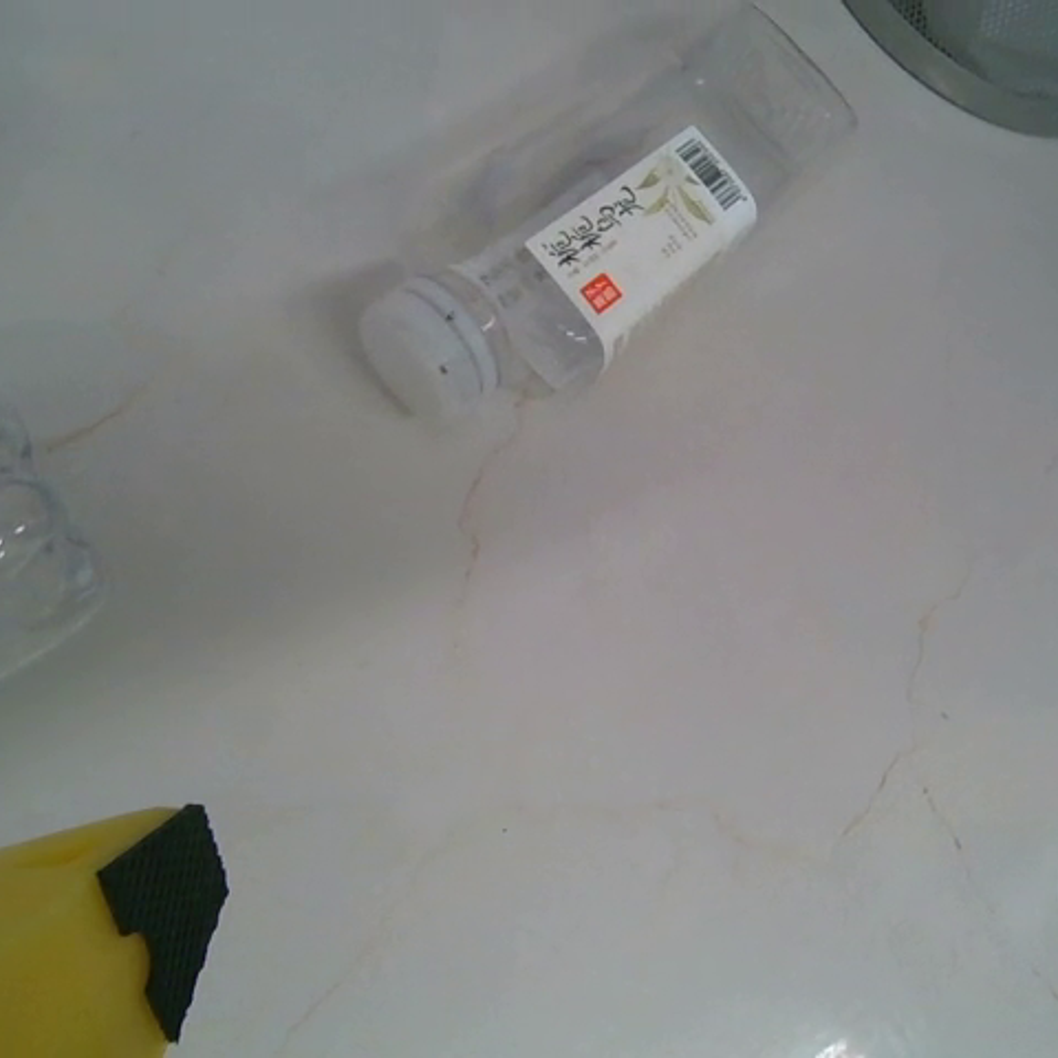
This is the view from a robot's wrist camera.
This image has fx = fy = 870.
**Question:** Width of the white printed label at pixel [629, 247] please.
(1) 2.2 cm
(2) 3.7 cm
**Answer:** (2) 3.7 cm

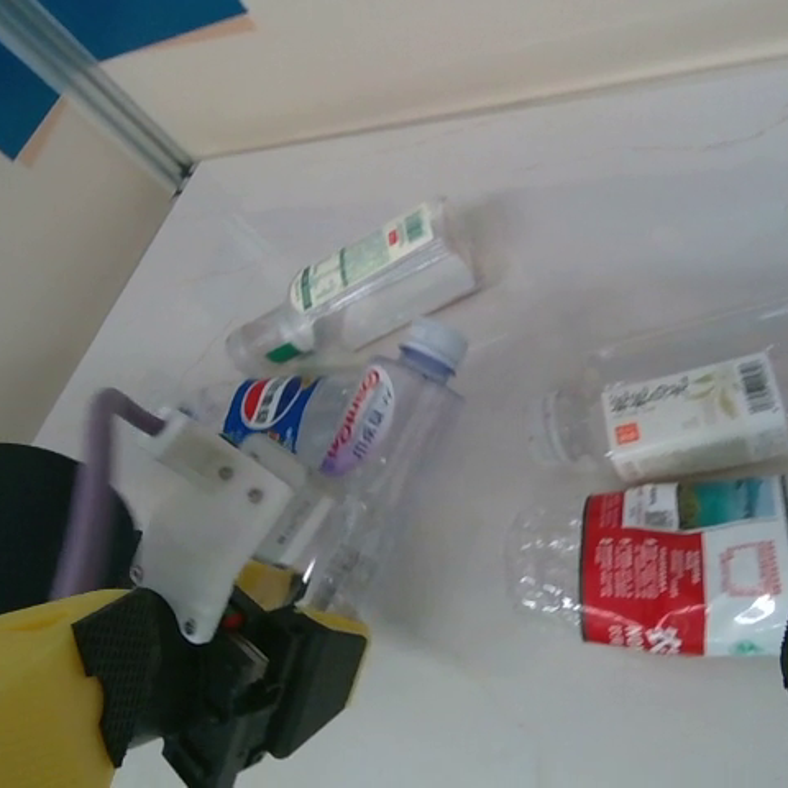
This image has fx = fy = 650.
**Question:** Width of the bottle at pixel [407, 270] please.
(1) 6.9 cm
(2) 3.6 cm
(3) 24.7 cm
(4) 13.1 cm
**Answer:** (1) 6.9 cm

